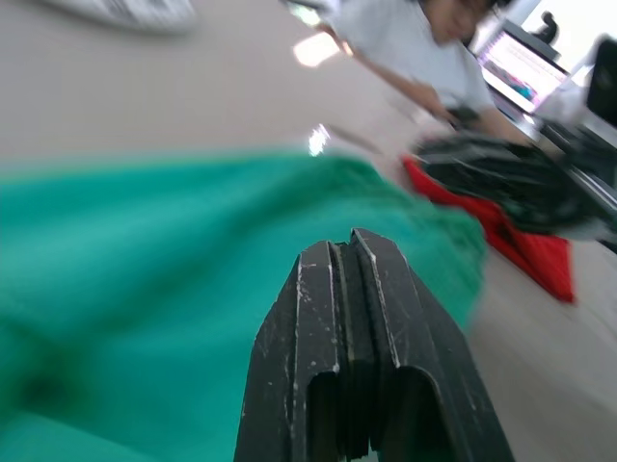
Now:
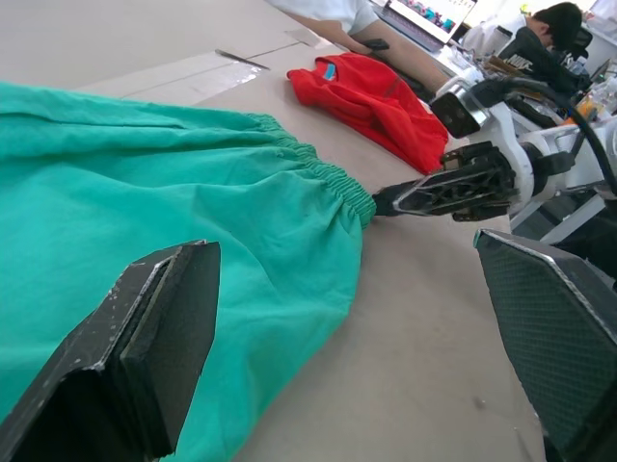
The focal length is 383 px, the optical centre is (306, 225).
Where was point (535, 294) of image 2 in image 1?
on the gripper
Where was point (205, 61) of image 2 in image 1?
[315, 136]
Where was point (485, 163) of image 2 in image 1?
out of view
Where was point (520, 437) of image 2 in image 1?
out of view
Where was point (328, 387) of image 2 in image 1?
out of view
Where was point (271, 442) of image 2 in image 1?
out of view
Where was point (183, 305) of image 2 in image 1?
on the gripper
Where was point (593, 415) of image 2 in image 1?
on the gripper
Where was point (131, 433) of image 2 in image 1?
on the gripper
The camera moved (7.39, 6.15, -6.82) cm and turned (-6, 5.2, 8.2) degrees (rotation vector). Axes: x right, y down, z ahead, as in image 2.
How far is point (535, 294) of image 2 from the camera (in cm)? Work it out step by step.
In image 1: it moves with the camera, so can't triangulate
Depth by eye: about 7.4 cm
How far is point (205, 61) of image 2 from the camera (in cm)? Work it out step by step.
In image 1: (315, 136)
Lens distortion: small
Corrected for the turn = (315, 136) rotated by (6, -5.2, -8.2) degrees = (264, 94)
Disparity in x = 264 - 205 = 59 px
Pixels from centre = 264 - 306 = -42 px
Depth = (focal length * move right - pixels from centre * move ahead) / disparity = (383 * 7.39 - (-42) * (-6.82)) / 59 = (2830.37 - 286.44) / 59 = 2543.93 / 59 = 43.1 cm
